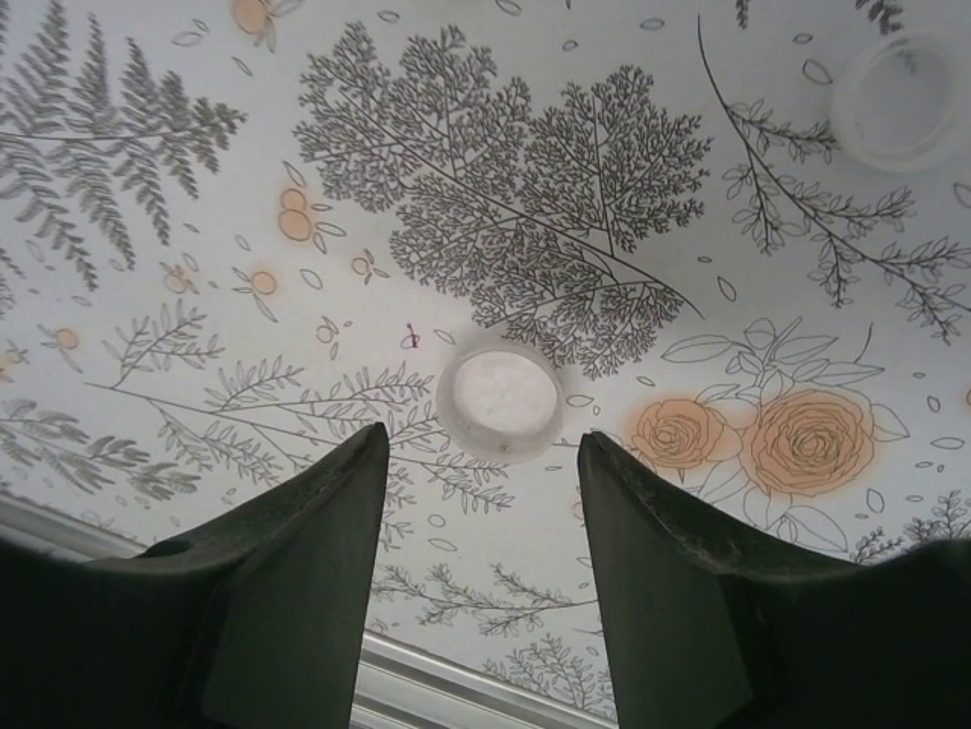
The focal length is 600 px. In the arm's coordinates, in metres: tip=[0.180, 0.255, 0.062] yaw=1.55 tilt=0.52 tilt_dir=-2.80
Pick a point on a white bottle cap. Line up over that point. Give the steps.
White bottle cap: pixel (499, 398)
Going straight down, the gripper lands at: (515, 361)
Gap right in the picture: about -0.005 m
Gap up in the picture: about -0.013 m
Picture right, in the arm's axes = (cos(yaw), sin(yaw)) = (cos(1.55), sin(1.55)) = (0.021, 1.000)
Picture up, in the arm's axes = (-sin(yaw), cos(yaw)) = (-1.000, 0.021)
Move = gap right * picture right + gap up * picture up = -0.005 * (0.021, 1.000) + (-0.013) * (-1.000, 0.021) = (0.013, -0.005) m
New position = tip + move = (0.180, 0.255) + (0.013, -0.005) = (0.193, 0.250) m
Distance to move = sqrt(0.013^2 + (-0.005)^2) = 0.014 m
Lined up to begin with (within 0.02 m)? 0.014 < 0.02, so yes
